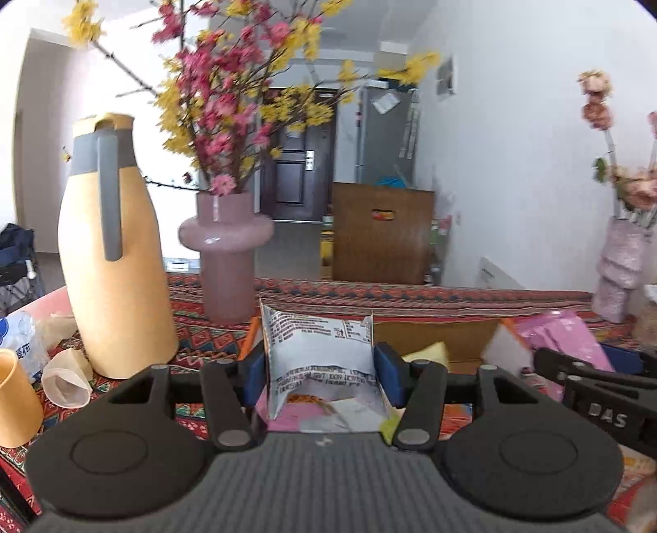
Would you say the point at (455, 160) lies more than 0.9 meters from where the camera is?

Yes.

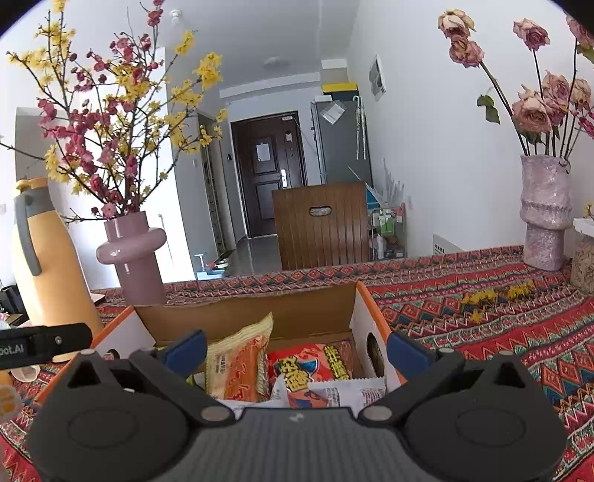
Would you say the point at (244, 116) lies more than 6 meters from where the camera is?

No.

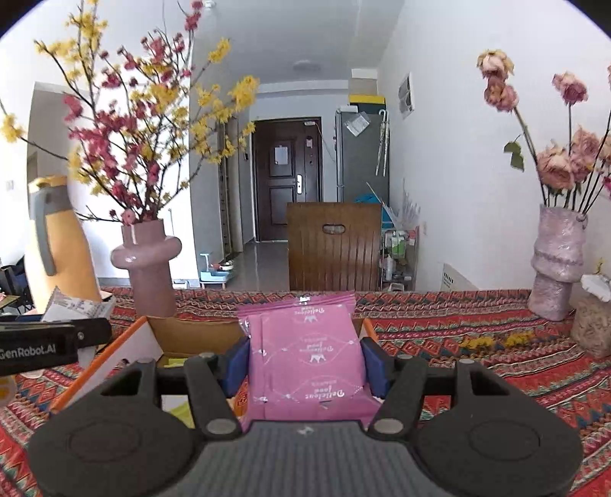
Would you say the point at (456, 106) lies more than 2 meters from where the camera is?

No.

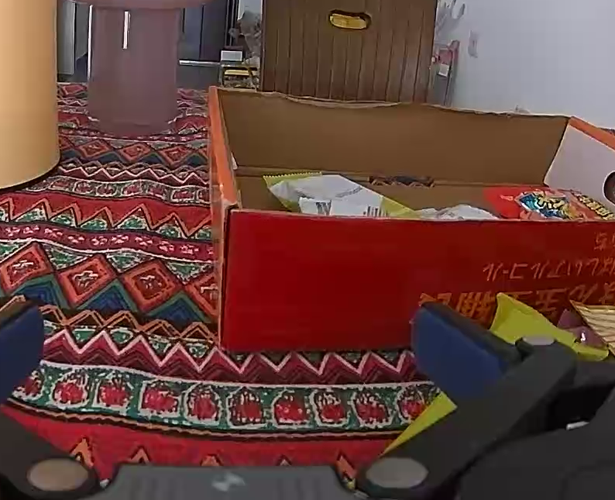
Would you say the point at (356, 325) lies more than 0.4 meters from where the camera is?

No.

